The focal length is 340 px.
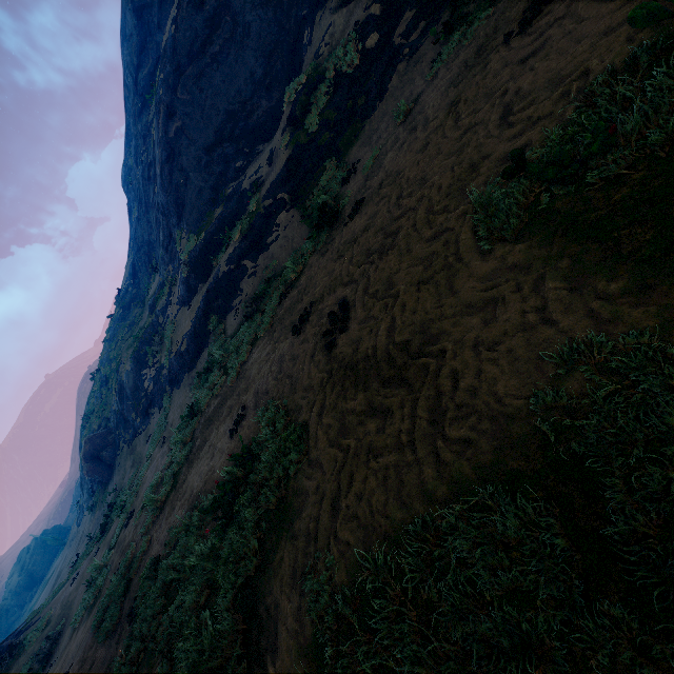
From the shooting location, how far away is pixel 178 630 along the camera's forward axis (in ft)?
14.3

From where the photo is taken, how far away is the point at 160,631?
504 centimetres

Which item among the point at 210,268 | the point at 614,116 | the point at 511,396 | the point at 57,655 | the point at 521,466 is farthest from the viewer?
the point at 210,268

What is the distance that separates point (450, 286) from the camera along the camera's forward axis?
346 cm

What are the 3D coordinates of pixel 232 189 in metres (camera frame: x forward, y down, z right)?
(16.45, -7.22, -5.12)

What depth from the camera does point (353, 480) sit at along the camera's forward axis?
126 inches

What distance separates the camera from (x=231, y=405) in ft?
27.9

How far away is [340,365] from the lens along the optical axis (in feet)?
15.0

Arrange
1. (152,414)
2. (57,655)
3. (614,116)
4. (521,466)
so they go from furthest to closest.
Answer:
(152,414) → (57,655) → (614,116) → (521,466)

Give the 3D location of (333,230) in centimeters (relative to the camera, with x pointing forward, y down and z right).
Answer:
(854, -271, -9)

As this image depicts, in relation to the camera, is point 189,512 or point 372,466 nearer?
point 372,466

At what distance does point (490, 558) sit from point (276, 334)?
22.5ft

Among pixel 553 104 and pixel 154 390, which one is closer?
pixel 553 104

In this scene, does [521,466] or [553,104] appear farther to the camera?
[553,104]

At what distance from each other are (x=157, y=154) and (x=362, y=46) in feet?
53.7

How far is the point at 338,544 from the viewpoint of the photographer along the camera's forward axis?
2.96 meters

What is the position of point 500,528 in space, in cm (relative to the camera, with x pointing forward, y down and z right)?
(187, 106, 91)

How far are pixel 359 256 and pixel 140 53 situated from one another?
34.8 meters

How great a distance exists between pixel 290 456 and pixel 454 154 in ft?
15.8

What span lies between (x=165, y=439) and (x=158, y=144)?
1747 centimetres

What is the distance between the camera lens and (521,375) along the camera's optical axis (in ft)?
7.57

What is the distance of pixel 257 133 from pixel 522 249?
1783 cm

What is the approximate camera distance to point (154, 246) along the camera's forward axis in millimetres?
29734
